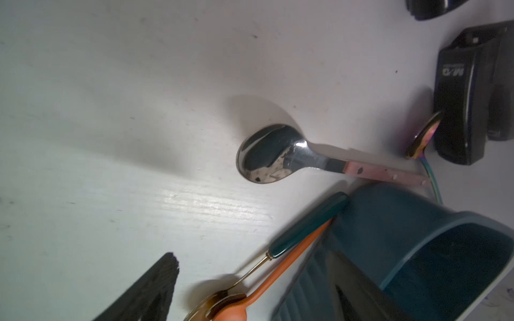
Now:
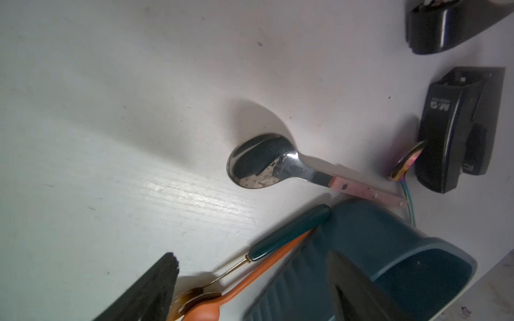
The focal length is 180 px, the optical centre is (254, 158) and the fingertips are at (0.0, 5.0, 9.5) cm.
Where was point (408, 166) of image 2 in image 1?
[427, 141]
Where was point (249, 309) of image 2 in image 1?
[276, 308]
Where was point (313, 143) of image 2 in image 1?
[322, 130]
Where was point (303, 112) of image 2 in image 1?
[306, 99]
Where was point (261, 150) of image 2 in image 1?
[268, 142]
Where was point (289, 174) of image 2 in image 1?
[301, 164]
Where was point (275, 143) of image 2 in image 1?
[282, 134]
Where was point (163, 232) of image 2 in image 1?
[182, 238]
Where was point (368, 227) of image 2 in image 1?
[391, 209]
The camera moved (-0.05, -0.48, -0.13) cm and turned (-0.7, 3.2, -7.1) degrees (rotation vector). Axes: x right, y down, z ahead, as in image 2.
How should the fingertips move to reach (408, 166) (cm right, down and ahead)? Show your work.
Match in image 1: (427, 141)
Lens distortion: small
With the camera's turn undone = (427, 141) rotated by (0.7, -3.2, 7.1) degrees = (410, 160)
Shift in y = 160 − 166 = -6 px, too small to triangulate
Depth ≈ 16.6 cm
Right of the camera = (x − centre x) × depth ÷ focal length = (408 − 254) × 16.6 ÷ 180 = 14.2 cm
Down from the camera = (y − centre y) × depth ÷ focal length = (166 − 158) × 16.6 ÷ 180 = 0.7 cm
Offset = (right, down, depth) − fingertips = (14.2, 0.7, 16.6) − (0.0, 5.0, 9.5) = (14.2, -4.3, 7.1) cm
Would the fingertips close on that exact spot? no
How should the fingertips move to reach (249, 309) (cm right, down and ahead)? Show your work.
Match in image 1: (276, 308)
Lens distortion: small
With the camera's turn undone = (276, 308) rotated by (0.7, -3.2, 7.1) degrees = (247, 305)
Shift in y = 305 − 309 = -4 px, too small to triangulate
Depth ≈ 21.8 cm
Right of the camera ≈ -0.6 cm
Down from the camera ≈ 17.1 cm
Offset = (right, down, depth) − fingertips = (-0.6, 17.1, 21.8) − (0.0, 5.0, 9.5) = (-0.6, 12.1, 12.3) cm
Would the fingertips close on that exact spot? no
